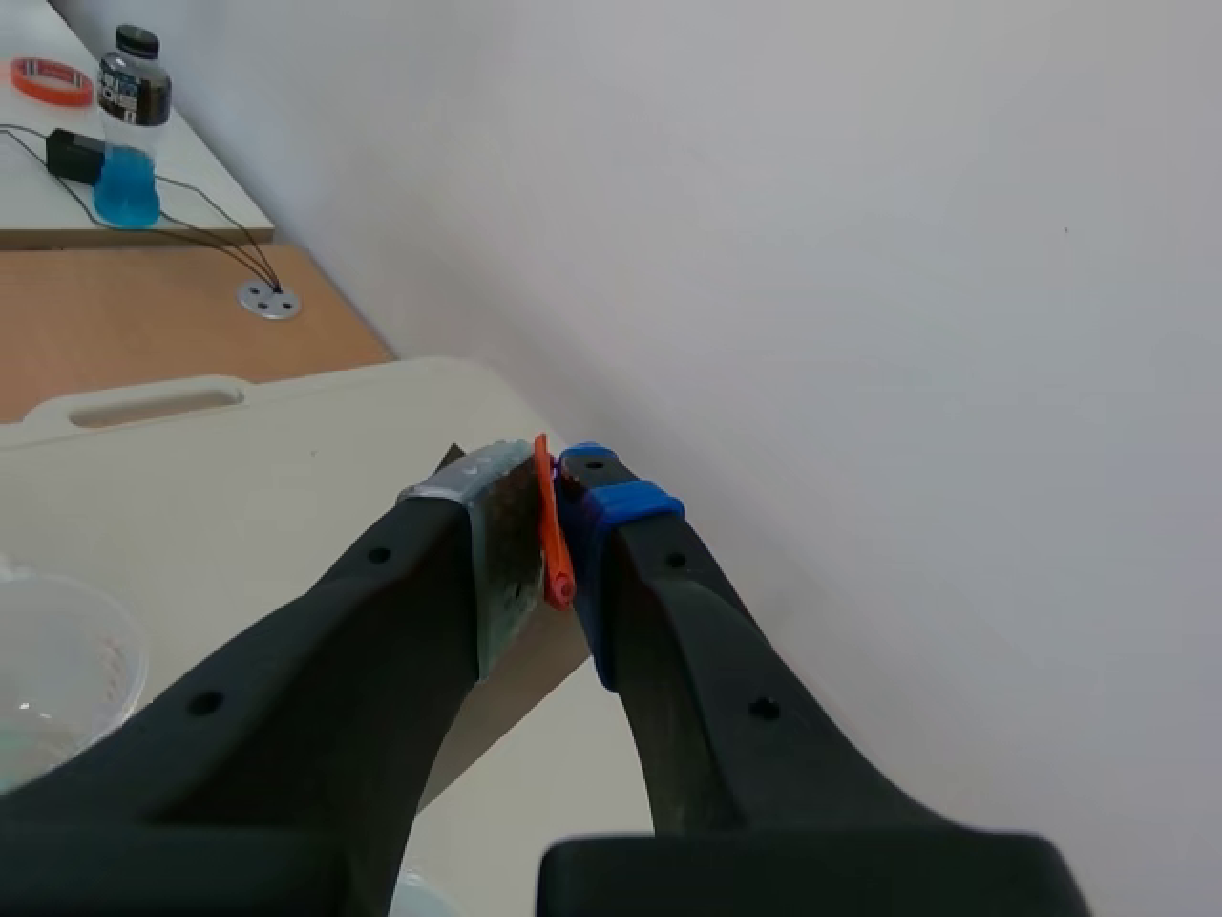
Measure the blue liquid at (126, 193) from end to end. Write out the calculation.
Real size ≈ 9.0 cm
Endpoints: (126, 148), (126, 226)
Size in the image = 226 − 148 = 78 px
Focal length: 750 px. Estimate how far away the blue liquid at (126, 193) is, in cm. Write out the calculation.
Depth = focal length × real size ÷ size in the image = 750 × 9.0 ÷ 78 = 86.5 cm
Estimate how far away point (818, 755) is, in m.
0.06
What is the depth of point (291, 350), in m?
0.89
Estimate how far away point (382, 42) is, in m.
0.85
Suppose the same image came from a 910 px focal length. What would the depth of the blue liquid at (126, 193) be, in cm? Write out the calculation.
Depth = focal length × real size ÷ size in the image = 910 × 9.0 ÷ 78 = 105.0 cm
